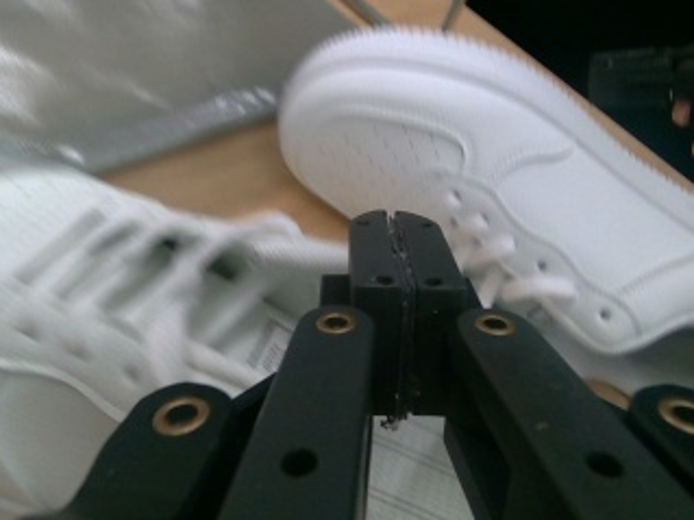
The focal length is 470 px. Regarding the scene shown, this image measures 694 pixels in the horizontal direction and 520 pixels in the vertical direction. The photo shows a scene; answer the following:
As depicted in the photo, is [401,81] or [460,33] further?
[460,33]

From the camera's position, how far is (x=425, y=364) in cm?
8.7

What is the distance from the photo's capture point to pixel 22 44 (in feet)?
0.889

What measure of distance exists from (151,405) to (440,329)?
0.161 feet

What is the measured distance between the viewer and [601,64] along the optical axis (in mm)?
290

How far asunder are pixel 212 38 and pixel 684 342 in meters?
0.359

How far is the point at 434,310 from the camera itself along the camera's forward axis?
85 mm

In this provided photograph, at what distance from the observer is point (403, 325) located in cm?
8.6

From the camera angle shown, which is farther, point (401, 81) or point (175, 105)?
point (175, 105)

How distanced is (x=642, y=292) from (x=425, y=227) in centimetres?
13.3

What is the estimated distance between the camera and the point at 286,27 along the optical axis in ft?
1.209

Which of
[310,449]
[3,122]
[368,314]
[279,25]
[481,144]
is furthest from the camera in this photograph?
[279,25]

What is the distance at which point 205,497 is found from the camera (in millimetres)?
54

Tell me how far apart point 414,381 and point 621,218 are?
0.166 meters

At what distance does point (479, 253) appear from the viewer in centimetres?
21.0

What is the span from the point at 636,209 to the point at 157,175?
23.5 centimetres

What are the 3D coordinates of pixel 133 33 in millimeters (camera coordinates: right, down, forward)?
(-138, -147, 307)

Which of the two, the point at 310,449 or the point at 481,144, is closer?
the point at 310,449

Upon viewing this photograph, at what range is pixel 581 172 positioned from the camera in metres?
0.208

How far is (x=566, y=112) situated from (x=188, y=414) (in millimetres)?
215

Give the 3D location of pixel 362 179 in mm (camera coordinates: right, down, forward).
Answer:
(8, -39, 228)

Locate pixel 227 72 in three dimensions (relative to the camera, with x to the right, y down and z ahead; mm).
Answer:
(-79, -124, 315)

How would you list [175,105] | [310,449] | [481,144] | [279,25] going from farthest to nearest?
1. [279,25]
2. [175,105]
3. [481,144]
4. [310,449]
